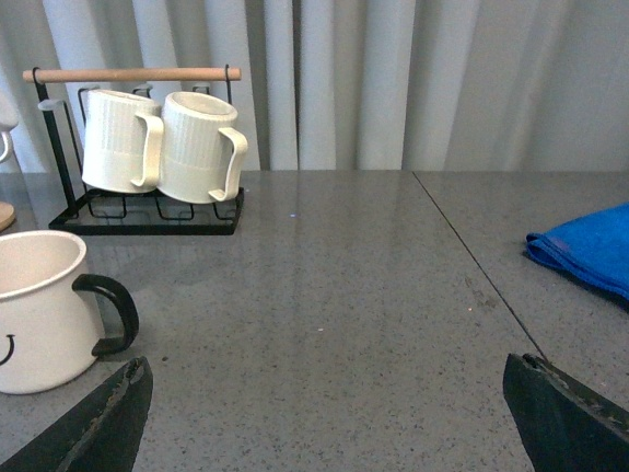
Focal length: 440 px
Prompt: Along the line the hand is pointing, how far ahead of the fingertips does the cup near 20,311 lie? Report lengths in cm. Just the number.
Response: 14.1

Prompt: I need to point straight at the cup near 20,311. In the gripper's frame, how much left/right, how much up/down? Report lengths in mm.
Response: left 169 and down 87

